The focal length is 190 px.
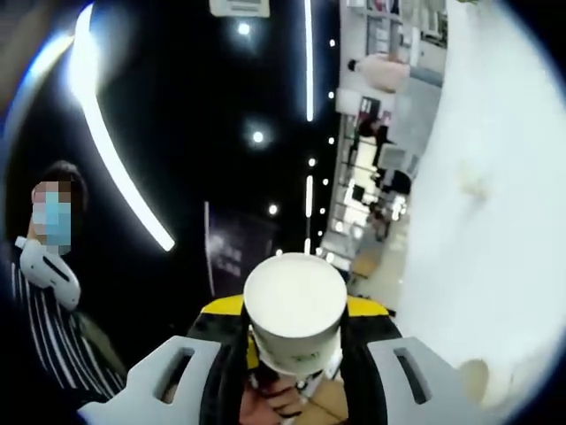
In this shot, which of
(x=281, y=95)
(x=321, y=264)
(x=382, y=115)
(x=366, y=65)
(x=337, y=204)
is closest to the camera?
(x=321, y=264)

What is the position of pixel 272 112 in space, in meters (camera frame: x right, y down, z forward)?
(-0.351, -1.816, 2.968)

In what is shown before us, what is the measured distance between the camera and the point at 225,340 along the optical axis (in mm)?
63

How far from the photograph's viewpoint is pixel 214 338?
6.2 cm

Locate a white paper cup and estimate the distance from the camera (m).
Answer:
[296,323], 0.078 m

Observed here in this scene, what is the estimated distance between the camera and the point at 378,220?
188.45 inches

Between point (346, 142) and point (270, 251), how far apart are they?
537.5 centimetres

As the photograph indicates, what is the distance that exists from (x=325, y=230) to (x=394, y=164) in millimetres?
4129

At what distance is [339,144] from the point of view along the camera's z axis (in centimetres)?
534.5

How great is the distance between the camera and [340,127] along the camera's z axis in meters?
5.079

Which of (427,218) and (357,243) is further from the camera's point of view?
(357,243)

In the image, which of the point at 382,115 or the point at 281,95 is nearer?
the point at 382,115

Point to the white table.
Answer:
[504,239]

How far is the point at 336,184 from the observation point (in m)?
5.682

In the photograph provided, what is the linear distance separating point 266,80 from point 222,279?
305.2cm

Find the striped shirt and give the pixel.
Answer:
(53,336)

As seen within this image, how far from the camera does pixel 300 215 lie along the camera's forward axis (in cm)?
512.5

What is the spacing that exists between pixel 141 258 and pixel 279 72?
11.792 ft

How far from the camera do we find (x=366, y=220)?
200.30 inches

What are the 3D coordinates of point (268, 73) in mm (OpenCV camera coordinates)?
(-404, -2375, 2458)
